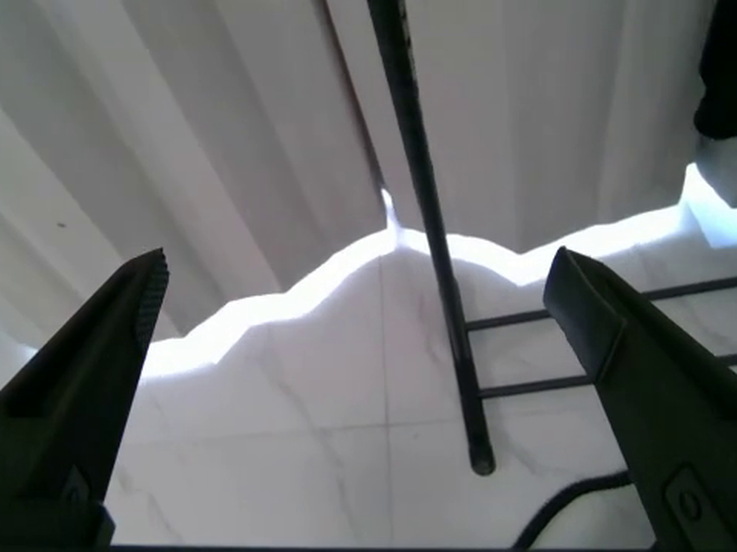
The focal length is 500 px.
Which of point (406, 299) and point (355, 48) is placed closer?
point (355, 48)

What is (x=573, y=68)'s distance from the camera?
2.643ft

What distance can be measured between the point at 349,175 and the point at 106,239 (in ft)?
1.66

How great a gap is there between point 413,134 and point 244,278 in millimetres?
694

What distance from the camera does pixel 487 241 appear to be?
107.6 centimetres

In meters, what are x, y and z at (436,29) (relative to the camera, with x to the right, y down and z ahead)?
(0.100, -0.364, 0.751)

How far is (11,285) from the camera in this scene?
3.130 feet

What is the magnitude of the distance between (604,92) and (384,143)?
0.37 metres

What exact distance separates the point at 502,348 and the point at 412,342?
0.554ft

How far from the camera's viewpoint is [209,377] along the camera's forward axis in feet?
3.45

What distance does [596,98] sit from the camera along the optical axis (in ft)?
2.81

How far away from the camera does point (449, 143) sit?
91.8 cm

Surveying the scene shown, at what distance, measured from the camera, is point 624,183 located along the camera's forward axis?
3.273 ft

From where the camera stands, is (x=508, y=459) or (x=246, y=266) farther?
(x=246, y=266)

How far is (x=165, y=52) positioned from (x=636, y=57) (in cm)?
72.3

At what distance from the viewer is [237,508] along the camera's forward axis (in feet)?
2.90

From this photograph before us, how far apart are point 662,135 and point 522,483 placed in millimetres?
660

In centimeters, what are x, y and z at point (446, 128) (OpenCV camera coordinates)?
(13.4, -25.9, 89.1)

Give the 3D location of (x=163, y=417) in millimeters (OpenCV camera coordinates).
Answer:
(-434, 302, 1016)

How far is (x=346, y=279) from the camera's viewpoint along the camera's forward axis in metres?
1.11
